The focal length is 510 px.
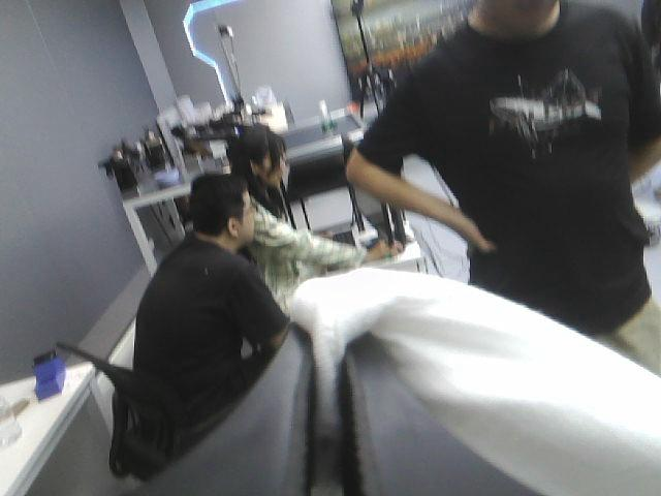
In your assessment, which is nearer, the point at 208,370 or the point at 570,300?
the point at 570,300

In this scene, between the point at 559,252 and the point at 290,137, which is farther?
the point at 290,137

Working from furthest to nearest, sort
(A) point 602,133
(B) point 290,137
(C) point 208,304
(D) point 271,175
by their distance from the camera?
(B) point 290,137, (D) point 271,175, (C) point 208,304, (A) point 602,133

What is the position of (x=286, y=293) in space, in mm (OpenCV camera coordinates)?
(-180, 319, 2279)

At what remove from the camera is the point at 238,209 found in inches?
71.41

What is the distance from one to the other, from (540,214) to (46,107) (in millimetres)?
3625

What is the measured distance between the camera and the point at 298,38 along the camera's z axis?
18.050ft

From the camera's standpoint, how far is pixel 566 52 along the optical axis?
38.43 inches

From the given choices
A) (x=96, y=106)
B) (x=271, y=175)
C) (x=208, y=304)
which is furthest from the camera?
(x=96, y=106)

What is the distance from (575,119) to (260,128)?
1499 mm

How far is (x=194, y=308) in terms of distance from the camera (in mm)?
1655

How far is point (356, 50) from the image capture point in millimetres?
5429

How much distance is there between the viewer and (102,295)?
3796 mm

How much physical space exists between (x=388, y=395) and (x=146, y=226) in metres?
3.342

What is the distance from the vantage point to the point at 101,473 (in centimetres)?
214.4

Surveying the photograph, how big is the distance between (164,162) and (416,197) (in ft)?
8.166

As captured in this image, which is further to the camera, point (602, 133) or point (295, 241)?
point (295, 241)

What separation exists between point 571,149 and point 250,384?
1256 mm

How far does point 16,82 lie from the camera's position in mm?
3373

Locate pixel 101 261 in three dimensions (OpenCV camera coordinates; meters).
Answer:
(-1.698, 0.296, 3.880)

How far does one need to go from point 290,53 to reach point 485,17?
4804 mm

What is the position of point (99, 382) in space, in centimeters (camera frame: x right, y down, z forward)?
(-90.7, 64.1, 205.9)

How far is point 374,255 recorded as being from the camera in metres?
2.246
